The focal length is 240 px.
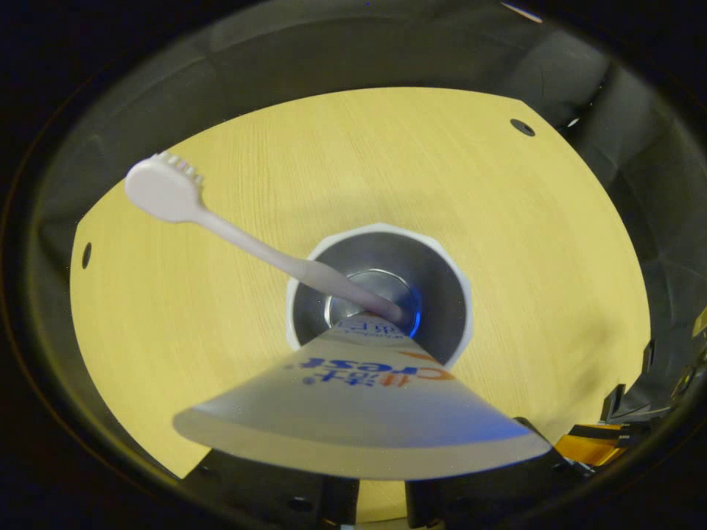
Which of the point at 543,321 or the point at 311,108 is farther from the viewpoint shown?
the point at 311,108

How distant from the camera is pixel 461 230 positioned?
0.198 meters

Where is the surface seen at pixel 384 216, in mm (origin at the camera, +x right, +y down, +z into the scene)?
(27, -50, 204)

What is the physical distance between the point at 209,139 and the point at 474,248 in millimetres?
368

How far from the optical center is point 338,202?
0.683ft

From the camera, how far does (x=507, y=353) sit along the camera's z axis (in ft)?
0.542

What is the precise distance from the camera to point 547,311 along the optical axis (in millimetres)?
172

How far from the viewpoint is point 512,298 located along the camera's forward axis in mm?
179

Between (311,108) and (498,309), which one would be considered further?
(311,108)

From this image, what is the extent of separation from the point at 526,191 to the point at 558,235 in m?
0.071

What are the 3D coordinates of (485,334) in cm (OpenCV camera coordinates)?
(11.4, 6.9, 17.3)

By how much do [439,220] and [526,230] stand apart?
0.335 ft

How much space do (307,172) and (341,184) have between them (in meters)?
0.039

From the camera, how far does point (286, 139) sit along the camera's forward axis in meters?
0.230

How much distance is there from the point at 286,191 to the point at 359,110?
0.537ft

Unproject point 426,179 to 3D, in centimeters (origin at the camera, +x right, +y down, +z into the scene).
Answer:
(7.1, -9.8, 21.3)

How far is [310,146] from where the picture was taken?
22.6 centimetres

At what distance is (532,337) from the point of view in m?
0.166

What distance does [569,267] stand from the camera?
183 mm

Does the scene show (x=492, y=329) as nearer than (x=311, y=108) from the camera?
Yes

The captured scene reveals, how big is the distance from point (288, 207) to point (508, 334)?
0.794ft
